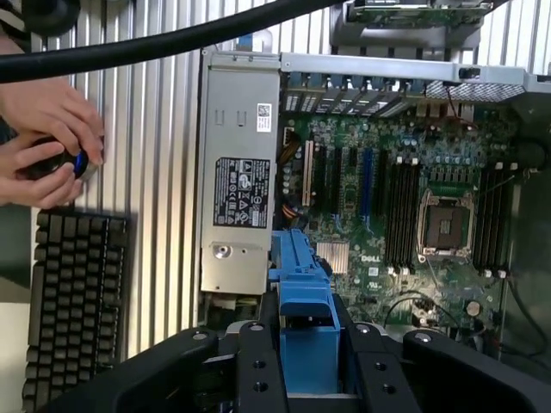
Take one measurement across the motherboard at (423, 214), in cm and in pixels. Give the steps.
Real size ≈ 31.9 cm
Endpoints: (281, 206), (508, 220)
Size in pixels = √((508 − 281)² + (220 − 206)²) = 227 px
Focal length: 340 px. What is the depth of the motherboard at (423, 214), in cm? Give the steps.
Distance from the camera = focal length × real size / size in pixels = 340 × 31.9 / 227 = 47.8 cm
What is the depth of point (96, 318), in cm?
46.7
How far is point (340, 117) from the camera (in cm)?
46.1
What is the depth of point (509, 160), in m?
0.461
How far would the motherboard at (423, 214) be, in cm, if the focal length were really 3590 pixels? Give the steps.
Distance from the camera = focal length × real size / size in pixels = 3590 × 31.9 / 227 = 504.5 cm
